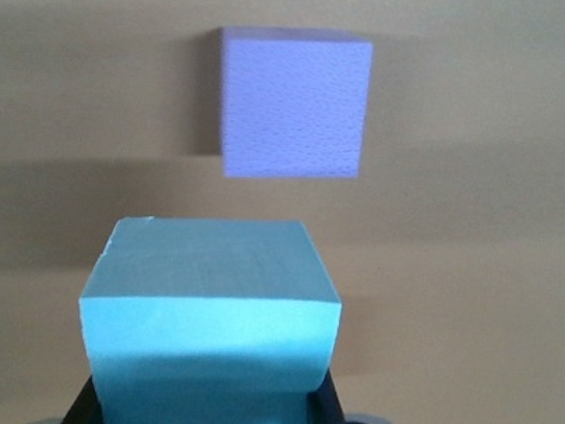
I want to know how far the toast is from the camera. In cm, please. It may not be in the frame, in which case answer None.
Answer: None
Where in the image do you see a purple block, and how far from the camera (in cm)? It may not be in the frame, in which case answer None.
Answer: 295,102, 21.9 cm
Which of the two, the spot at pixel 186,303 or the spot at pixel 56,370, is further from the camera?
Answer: spot at pixel 56,370
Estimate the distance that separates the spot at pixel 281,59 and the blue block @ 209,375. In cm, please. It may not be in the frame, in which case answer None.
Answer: 13.0
